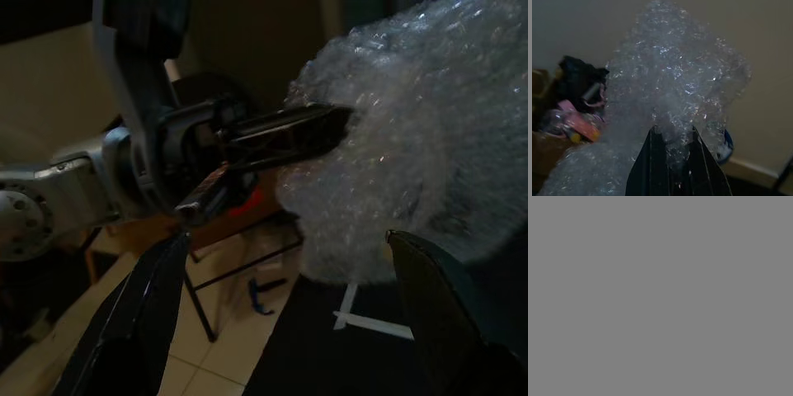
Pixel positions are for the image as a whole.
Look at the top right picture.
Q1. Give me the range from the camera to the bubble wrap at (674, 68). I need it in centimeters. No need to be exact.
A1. ~11 centimeters

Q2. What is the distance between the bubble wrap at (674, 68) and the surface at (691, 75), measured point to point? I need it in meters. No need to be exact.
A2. ~0.01 meters

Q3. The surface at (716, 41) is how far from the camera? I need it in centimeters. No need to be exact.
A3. ~12 centimeters

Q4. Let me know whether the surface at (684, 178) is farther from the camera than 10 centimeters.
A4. no

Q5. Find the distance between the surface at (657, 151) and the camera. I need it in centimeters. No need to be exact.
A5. ~8 centimeters

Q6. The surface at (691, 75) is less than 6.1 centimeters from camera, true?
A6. no

